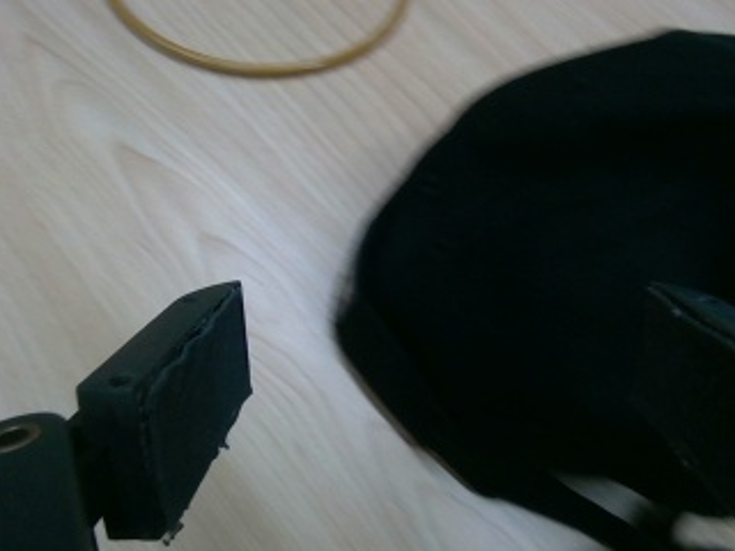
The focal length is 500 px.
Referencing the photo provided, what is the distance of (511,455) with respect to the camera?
0.158 m

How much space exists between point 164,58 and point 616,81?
0.644 feet

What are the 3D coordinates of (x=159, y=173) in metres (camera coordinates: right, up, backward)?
(-0.086, 0.042, -0.212)

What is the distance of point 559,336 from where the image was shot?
14.2 cm

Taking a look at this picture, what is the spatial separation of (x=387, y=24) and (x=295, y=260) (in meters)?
0.140

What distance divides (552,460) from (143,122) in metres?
0.209

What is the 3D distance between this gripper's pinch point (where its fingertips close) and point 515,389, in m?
0.055

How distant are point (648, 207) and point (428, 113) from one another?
0.132 m

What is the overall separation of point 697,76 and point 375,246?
0.102 metres

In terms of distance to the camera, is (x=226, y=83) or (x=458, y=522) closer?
(x=458, y=522)

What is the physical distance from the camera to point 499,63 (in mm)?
259

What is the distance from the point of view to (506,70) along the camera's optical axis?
0.257 metres

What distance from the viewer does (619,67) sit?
13.5 cm

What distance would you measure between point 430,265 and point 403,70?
13.5 cm

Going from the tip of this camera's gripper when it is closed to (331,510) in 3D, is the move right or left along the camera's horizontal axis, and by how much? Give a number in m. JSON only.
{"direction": "left", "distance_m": 0.028}

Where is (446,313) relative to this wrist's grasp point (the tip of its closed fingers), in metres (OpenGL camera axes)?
(0.009, -0.005, -0.044)

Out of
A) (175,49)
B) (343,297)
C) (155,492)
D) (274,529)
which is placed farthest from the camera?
(175,49)

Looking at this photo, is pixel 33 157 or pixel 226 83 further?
pixel 226 83

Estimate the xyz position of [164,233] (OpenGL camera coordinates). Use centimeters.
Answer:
(-8.0, 1.7, -20.2)

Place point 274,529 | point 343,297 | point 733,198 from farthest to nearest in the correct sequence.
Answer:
point 343,297
point 274,529
point 733,198

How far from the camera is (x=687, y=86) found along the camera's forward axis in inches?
4.92

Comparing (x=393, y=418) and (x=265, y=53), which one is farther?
(x=265, y=53)

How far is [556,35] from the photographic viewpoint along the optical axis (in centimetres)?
27.1

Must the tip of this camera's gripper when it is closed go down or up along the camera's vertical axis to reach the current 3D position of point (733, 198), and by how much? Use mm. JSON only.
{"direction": "up", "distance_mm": 26}

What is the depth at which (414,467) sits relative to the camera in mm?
177

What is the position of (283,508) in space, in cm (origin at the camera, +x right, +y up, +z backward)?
(-2.8, -7.7, -16.7)

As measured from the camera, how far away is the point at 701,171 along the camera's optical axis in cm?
12.7
